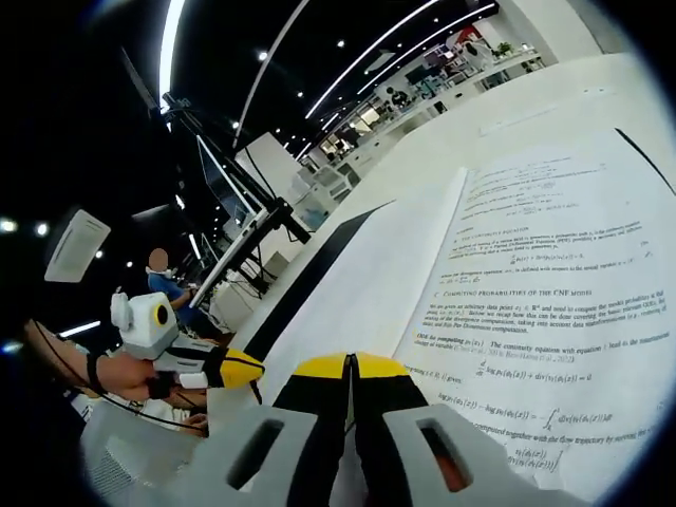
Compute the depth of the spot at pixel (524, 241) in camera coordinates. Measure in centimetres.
Roughly 9.9 cm.

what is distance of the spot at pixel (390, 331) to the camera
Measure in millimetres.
Depth: 134 mm.

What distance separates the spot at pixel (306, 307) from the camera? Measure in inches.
The spot at pixel (306, 307) sits about 10.4 in away.

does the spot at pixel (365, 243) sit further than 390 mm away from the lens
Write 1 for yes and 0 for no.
0

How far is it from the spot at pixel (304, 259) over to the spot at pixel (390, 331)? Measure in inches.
Roughly 13.8 in in a straight line.

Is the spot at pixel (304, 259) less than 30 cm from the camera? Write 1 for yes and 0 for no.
0

